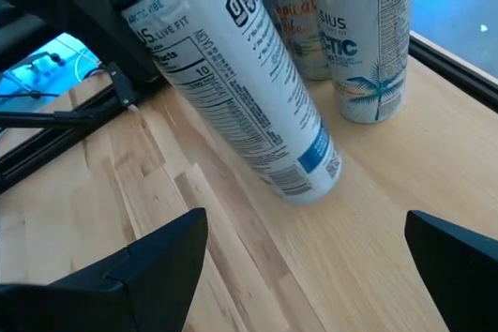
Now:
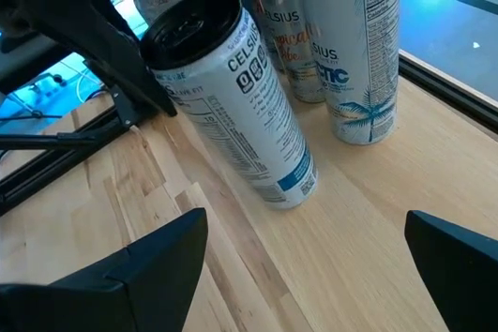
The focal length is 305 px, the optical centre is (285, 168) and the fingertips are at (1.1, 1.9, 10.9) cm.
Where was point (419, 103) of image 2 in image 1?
[426, 82]
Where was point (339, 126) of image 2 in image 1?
[344, 103]
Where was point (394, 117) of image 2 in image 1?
[402, 95]
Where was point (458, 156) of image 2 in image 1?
[465, 136]
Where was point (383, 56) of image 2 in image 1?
[394, 27]
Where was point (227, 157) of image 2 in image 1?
[227, 132]
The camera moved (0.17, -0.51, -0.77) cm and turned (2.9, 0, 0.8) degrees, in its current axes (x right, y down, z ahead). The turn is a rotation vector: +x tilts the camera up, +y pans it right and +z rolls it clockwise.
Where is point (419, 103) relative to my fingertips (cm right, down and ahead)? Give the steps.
Same point in image 1: (426, 82)
Lens distortion: small
Without the rotation = (426, 82) rotated by (-2.9, 0, -0.8) degrees = (423, 97)
Disparity in y = 97 - 103 = -6 px, too small to triangulate
Depth: about 27.3 cm
Right of the camera = (x - centre x) * depth / focal length = (419 - 285) * 27.3 / 305 = 12.0 cm
Down from the camera = (y - centre y) * depth / focal length = (103 - 168) * 27.3 / 305 = -5.8 cm
Offset = (right, down, depth) - fingertips = (12.0, -5.8, 27.3) - (1.1, 1.9, 10.9) = (10.9, -7.7, 16.4) cm
Between the fingers? no
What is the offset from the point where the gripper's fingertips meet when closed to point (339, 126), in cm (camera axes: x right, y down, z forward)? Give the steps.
Same point in image 1: (344, 103)
Lens distortion: small
Without the rotation = (344, 103) rotated by (-2.9, 0, -0.8) degrees = (343, 118)
Disparity in y = 118 - 126 = -8 px, too small to triangulate
Depth: about 25.5 cm
Right of the camera = (x - centre x) * depth / focal length = (339 - 285) * 25.5 / 305 = 4.5 cm
Down from the camera = (y - centre y) * depth / focal length = (126 - 168) * 25.5 / 305 = -3.5 cm
Offset = (right, down, depth) - fingertips = (4.5, -3.5, 25.5) - (1.1, 1.9, 10.9) = (3.4, -5.4, 14.6) cm
Between the fingers? no
